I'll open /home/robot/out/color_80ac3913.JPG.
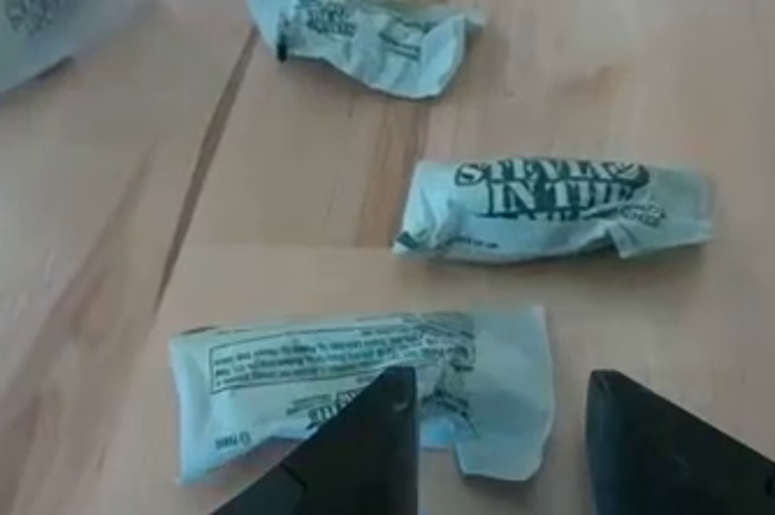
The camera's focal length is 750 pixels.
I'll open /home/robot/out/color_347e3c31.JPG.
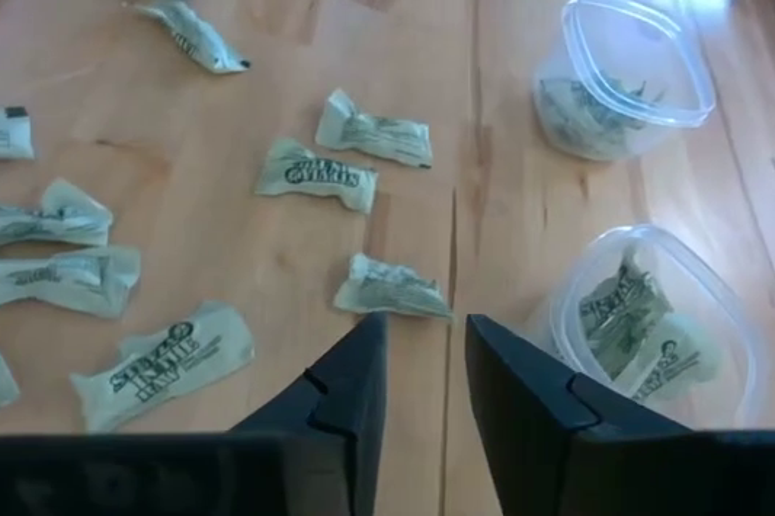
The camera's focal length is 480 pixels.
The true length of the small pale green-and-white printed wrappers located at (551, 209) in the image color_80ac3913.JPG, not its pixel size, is 5.3 cm.
